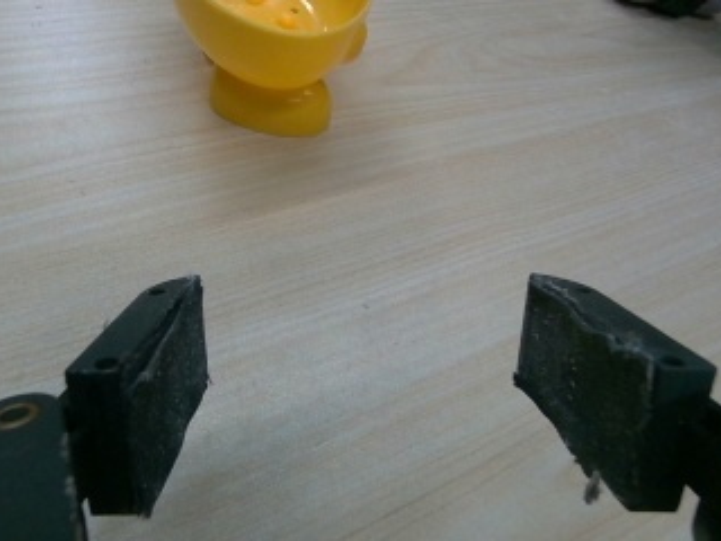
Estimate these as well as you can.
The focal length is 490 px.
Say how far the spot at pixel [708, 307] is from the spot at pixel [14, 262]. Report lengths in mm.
My estimate is 244mm.
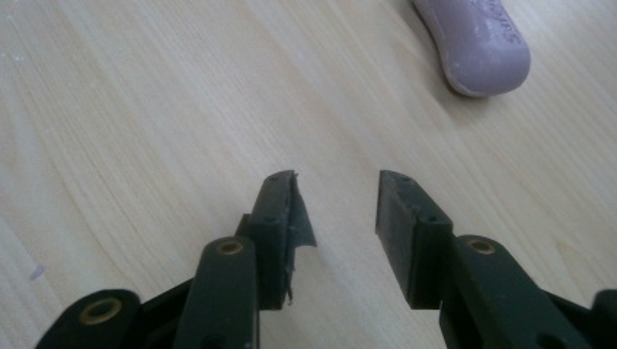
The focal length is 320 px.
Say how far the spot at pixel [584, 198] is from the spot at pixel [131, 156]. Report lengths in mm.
My estimate is 243mm.
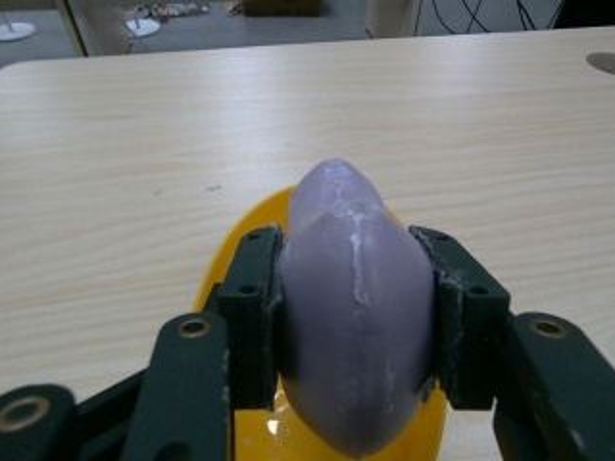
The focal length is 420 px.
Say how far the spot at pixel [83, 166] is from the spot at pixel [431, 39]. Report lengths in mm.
My estimate is 345mm.
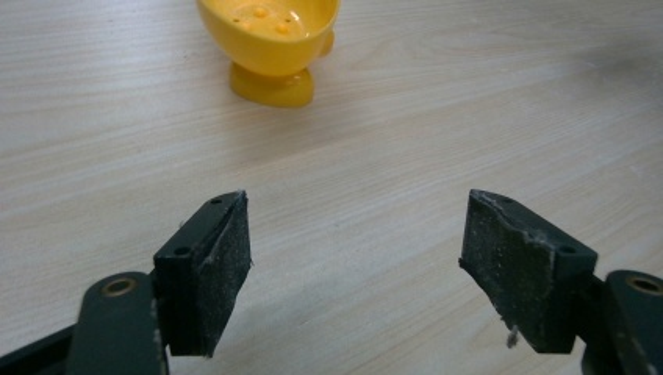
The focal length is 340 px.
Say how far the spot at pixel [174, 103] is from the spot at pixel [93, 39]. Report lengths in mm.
My estimate is 75mm.
